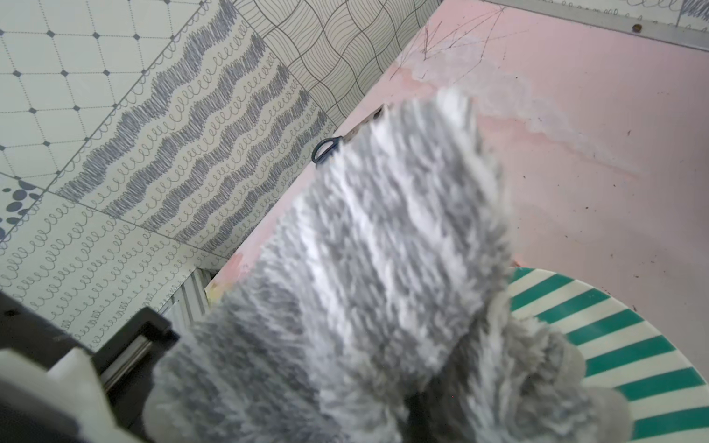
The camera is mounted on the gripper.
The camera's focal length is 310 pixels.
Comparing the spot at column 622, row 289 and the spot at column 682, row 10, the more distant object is the spot at column 682, row 10.
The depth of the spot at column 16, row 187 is 18.1 inches.
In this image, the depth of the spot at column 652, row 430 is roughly 7.1 inches.
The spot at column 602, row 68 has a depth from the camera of 14.3 inches.
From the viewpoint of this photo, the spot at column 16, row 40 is 15.3 inches away.
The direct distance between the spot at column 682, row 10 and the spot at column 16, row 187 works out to 33.8 inches.
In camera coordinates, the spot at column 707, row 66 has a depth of 12.0 inches.
